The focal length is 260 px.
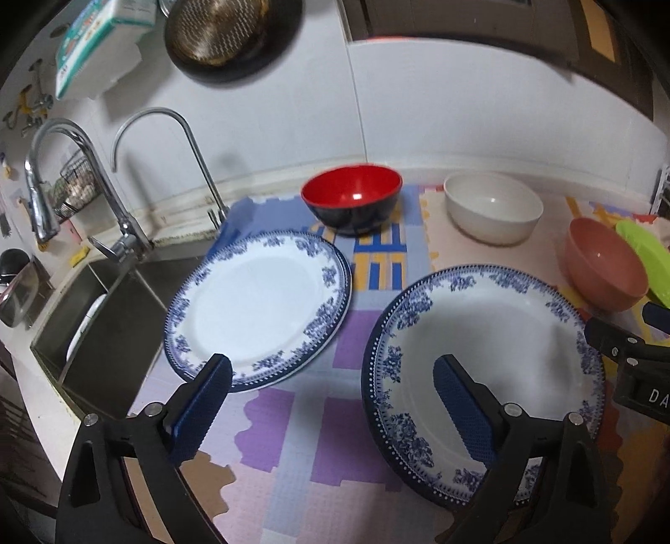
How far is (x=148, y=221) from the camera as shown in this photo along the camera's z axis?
1.607ft

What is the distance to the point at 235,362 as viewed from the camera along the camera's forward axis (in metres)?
0.206

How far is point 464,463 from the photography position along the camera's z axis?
0.115m

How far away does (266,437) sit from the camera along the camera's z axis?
158 mm

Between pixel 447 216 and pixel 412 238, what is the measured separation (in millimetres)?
69

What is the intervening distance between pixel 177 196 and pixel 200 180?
7.7 centimetres

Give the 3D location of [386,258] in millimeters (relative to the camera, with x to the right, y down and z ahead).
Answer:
(58, -28, 268)

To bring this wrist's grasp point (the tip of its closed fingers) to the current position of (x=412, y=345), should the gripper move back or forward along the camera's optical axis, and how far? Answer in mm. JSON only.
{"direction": "forward", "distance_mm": 54}

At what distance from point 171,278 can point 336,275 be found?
290 mm

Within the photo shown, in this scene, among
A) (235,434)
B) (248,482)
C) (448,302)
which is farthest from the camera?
(448,302)

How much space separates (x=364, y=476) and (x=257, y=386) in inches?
3.99

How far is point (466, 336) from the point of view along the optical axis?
0.599 ft

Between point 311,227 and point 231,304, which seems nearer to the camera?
point 231,304

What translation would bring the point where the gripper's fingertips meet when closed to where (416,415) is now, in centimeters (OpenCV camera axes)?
(5.6, 5.0, 1.4)

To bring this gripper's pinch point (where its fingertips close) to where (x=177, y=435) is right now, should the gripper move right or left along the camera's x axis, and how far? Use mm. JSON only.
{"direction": "left", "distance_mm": 46}

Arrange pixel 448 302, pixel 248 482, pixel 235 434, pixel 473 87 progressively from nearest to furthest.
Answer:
pixel 248 482, pixel 235 434, pixel 448 302, pixel 473 87

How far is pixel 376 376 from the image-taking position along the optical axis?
167 millimetres

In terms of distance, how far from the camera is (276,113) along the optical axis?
12.42 inches

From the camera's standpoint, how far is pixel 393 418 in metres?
0.144

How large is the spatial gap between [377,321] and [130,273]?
513 mm

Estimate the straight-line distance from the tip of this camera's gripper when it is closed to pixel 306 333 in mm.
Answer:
81

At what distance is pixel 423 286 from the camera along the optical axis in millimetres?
215

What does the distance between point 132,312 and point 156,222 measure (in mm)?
266

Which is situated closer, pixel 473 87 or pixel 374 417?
pixel 374 417

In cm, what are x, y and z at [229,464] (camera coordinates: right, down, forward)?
(-7.5, 13.3, 14.4)

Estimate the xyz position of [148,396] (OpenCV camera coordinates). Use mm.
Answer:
(-188, 115, 196)
